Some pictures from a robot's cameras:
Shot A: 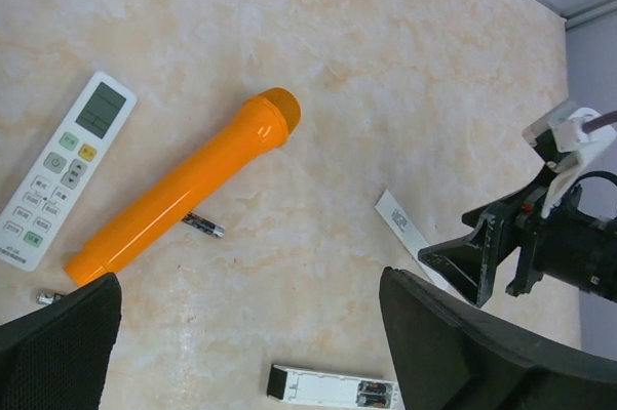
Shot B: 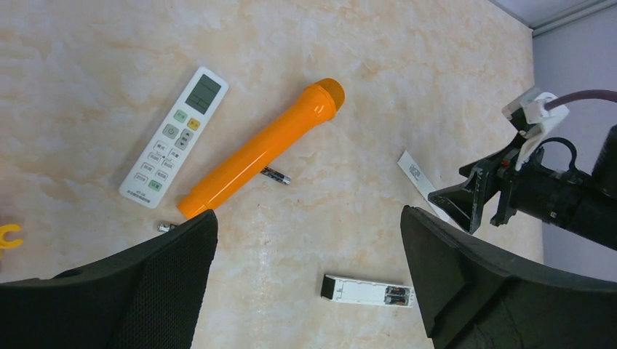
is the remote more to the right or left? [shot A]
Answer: left
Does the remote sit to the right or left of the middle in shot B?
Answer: left
